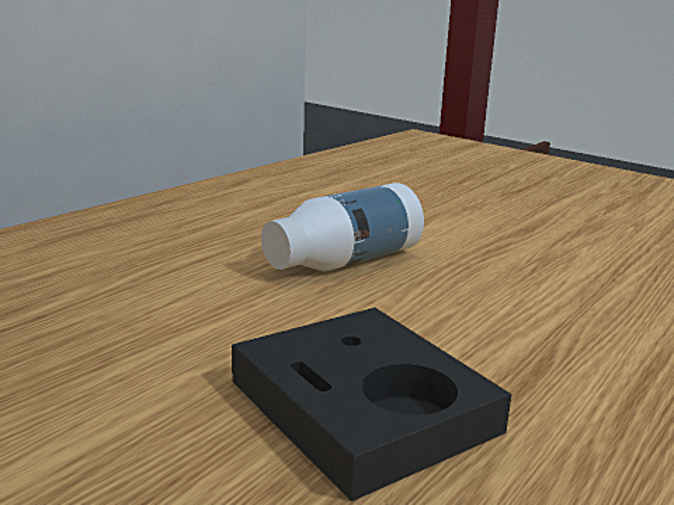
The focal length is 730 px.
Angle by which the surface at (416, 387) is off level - 90 deg
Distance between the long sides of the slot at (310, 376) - 0.7 cm
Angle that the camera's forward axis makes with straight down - 69 deg
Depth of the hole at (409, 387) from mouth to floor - 1.7 cm
